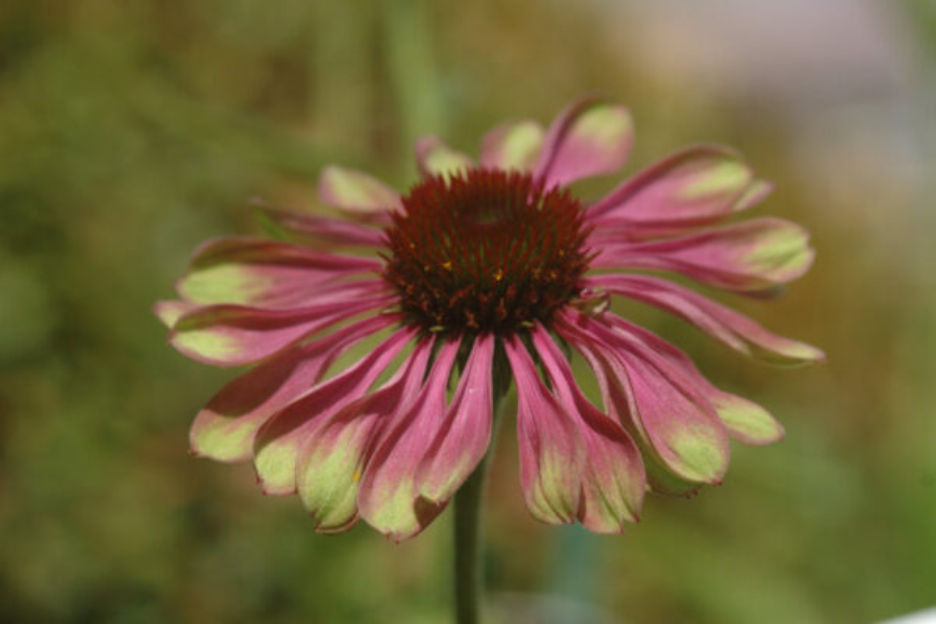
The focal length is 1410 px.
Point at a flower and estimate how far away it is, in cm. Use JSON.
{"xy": [489, 325], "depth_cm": 18.9}
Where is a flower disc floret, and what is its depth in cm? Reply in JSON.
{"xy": [485, 251], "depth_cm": 19.2}
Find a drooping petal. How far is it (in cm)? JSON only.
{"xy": [709, 319], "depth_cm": 18.8}
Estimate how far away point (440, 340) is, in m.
0.190
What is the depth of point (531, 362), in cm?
18.1
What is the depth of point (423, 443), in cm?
17.1
